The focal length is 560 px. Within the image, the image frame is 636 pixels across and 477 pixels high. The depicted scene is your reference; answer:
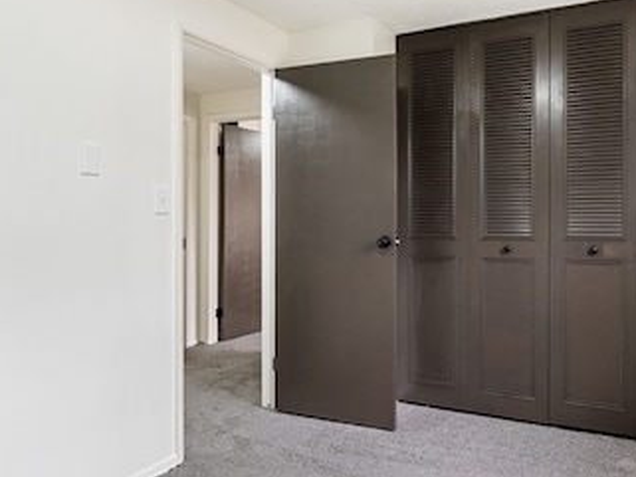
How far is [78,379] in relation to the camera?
7.14 ft

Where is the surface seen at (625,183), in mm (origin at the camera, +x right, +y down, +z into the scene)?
(1543, -278, 2703)

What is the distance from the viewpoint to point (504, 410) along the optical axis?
304 centimetres

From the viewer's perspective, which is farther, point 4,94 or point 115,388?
point 115,388

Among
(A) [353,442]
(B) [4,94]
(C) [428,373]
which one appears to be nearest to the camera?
(B) [4,94]

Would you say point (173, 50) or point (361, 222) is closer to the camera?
point (173, 50)

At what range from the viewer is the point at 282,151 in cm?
324

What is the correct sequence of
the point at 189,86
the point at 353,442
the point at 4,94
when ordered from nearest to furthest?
the point at 4,94 → the point at 353,442 → the point at 189,86

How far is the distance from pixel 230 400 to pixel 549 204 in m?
2.19

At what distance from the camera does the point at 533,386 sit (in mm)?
2961

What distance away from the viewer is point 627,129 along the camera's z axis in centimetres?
269

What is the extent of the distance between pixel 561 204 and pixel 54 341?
2.40 meters

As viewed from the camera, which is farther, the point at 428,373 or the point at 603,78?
the point at 428,373

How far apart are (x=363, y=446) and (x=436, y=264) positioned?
3.63 ft

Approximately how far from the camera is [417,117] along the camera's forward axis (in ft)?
10.8

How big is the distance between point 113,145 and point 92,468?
125 cm

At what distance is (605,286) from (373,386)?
1307 mm

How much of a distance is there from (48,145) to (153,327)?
87 centimetres

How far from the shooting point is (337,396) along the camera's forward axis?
310 cm

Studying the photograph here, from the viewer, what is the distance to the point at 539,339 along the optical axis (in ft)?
9.65

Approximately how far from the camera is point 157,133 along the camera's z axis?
97.8 inches

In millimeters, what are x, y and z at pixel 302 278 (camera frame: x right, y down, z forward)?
(-75, 223, 3205)

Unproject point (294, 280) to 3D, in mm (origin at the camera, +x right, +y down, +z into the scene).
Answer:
(-121, 236, 3228)
